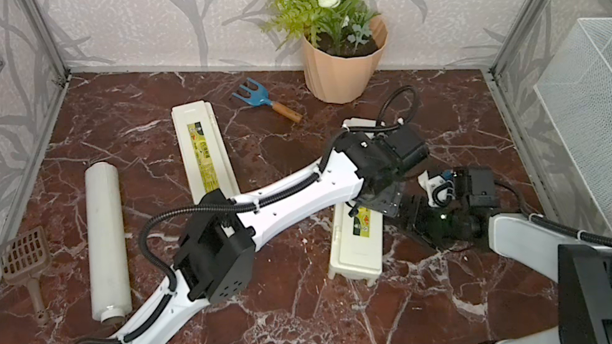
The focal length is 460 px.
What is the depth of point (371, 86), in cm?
119.1
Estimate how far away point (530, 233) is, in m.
0.59
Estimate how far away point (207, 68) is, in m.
1.27
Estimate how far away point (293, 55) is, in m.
1.25
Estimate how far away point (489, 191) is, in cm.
75.2
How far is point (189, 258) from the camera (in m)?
0.60
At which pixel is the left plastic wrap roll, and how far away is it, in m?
(107, 238), 0.883 m
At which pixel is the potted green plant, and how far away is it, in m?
(344, 50), 1.111 m
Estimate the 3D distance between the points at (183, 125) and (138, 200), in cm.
18.6
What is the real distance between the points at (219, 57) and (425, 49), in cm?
55.6
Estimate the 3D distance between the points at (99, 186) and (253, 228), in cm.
52.0
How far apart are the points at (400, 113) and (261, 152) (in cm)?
36.6
